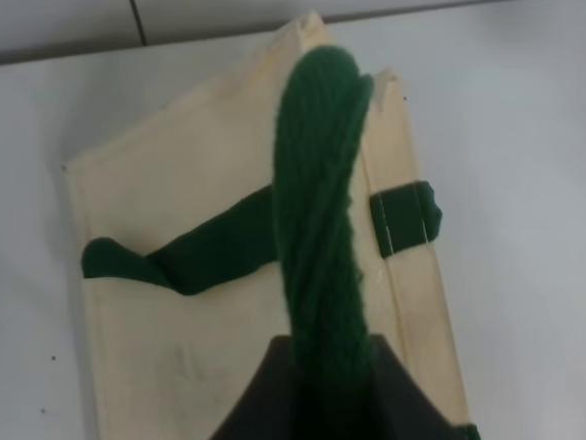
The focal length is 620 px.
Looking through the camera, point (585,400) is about 45 cm away.
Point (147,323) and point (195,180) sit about 11 cm from each other.
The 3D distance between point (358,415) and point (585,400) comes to 43 cm.
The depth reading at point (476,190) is 47 cm.
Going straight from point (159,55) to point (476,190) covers 26 cm.
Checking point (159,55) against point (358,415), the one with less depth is point (358,415).
